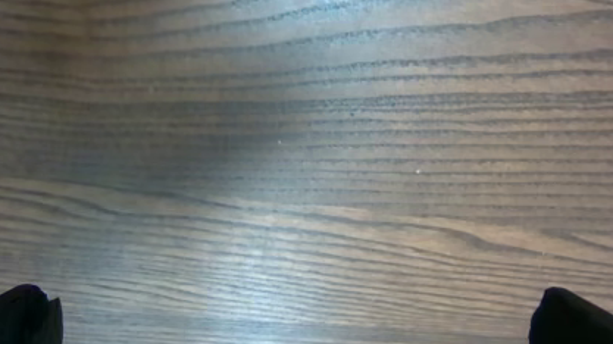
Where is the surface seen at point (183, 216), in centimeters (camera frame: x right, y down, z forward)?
(-6.2, 2.2, 23.7)

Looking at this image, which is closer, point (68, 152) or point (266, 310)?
point (68, 152)

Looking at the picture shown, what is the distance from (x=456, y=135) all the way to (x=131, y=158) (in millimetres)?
161

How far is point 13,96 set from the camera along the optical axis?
0.202 meters

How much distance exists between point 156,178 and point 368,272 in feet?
0.409

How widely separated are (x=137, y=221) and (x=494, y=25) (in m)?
0.197

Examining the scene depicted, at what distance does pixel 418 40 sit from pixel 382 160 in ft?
0.201

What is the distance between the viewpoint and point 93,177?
0.727 feet

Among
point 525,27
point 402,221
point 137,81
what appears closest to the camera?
point 137,81

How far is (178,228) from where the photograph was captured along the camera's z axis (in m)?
0.239

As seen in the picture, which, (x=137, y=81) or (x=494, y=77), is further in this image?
(x=494, y=77)

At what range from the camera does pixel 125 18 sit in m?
0.198

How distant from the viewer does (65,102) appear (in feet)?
0.678

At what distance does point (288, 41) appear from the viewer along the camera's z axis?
214 mm

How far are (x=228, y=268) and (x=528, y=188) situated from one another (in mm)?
167

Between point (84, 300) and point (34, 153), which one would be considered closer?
point (34, 153)

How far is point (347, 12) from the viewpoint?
0.701 feet

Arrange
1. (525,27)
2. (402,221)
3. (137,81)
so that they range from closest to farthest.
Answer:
(137,81)
(525,27)
(402,221)

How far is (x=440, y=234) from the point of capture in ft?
0.875

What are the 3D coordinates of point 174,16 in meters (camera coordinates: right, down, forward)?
(-0.058, -0.067, 0.202)

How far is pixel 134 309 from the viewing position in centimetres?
25.2

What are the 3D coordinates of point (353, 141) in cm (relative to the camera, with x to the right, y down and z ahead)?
(2.3, -1.5, 23.7)

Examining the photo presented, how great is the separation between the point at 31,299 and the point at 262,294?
0.593ft
